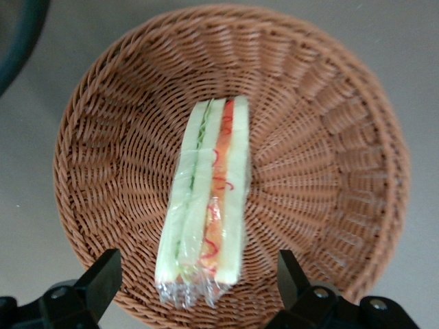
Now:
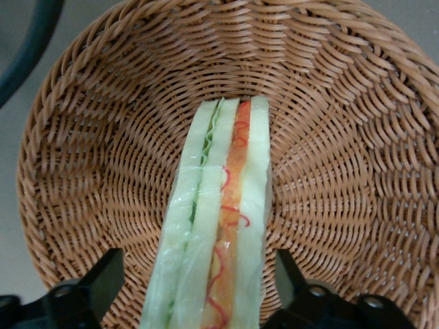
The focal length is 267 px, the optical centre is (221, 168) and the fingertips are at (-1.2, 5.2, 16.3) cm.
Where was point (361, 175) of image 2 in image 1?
[326, 156]
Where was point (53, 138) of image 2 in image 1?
[81, 136]
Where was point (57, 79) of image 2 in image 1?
[84, 89]
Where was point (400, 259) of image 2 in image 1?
[358, 220]
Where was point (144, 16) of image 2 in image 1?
[150, 39]
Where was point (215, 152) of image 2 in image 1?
[207, 139]
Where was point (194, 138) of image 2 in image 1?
[191, 129]
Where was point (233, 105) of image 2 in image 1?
[221, 104]
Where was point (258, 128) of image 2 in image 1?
[239, 120]
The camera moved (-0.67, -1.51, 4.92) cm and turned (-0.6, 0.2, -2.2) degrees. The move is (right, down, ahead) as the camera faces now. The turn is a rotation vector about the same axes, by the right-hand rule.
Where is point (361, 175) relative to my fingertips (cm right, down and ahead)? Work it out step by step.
Same point in image 1: (326, 156)
Lens distortion: small
Without the rotation = (326, 156) rotated by (0.6, -0.2, 2.2) degrees = (325, 157)
Shift in x = 325 - 361 = -36 px
Pixels from centre = 325 - 221 = 104 px
Depth = (focal length × move right - pixels from centre × move ahead) / shift = (267 × (-0.67) - 104 × 4.92) / (-36) = (-178.89 - 511.68) / (-36) = -690.57 / (-36) = 19.2 cm
Right of the camera = (x - centre x) × depth / focal length = (361 - 221) × 19.2 / 267 = 10.1 cm
Down from the camera = (y - centre y) × depth / focal length = (175 - 168) × 19.2 / 267 = 0.5 cm
Offset = (right, down, depth) - fingertips = (10.1, 0.5, 19.2) - (-1.2, 5.2, 16.3) = (11.3, -4.7, 2.9) cm
Would the fingertips close on that exact spot? no
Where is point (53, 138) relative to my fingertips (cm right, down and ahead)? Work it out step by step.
Same point in image 1: (81, 136)
Lens distortion: small
Without the rotation = (81, 136) rotated by (0.6, -0.2, 2.2) degrees = (81, 128)
Shift in x = 81 - 53 = 28 px
Pixels from centre = 81 - 221 = -140 px
Depth = (focal length × move right - pixels from centre × move ahead) / shift = (267 × (-0.67) - (-140) × 4.92) / 28 = (-178.89 - (-688.8)) / 28 = 509.91 / 28 = 18.2 cm
Right of the camera = (x - centre x) × depth / focal length = (53 - 221) × 18.2 / 267 = -11.5 cm
Down from the camera = (y - centre y) × depth / focal length = (138 - 168) × 18.2 / 267 = -2.0 cm
Offset = (right, down, depth) - fingertips = (-11.5, -2.0, 18.2) - (-1.2, 5.2, 16.3) = (-10.3, -7.2, 1.9) cm
Would the fingertips close on that exact spot? no
